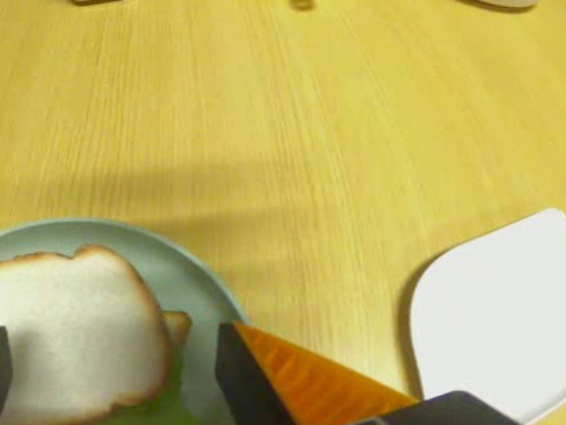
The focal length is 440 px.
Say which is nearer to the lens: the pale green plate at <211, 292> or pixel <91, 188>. pale green plate at <211, 292>
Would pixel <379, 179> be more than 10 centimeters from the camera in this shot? yes
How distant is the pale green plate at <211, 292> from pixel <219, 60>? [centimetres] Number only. 22.5
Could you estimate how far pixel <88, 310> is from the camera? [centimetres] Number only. 16.6
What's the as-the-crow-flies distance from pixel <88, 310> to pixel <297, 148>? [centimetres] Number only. 18.3
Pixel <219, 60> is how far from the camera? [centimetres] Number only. 34.3
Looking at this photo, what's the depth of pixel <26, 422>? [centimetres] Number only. 14.0
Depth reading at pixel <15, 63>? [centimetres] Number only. 33.4
